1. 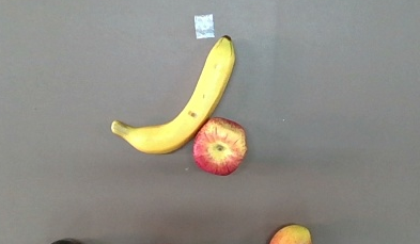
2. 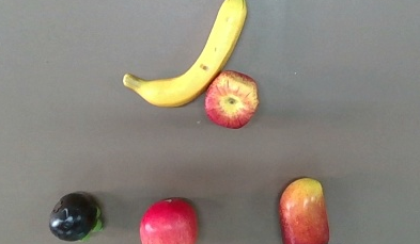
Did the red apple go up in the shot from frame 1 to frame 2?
yes
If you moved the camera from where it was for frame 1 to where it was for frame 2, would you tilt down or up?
down
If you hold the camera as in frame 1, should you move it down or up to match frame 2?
down
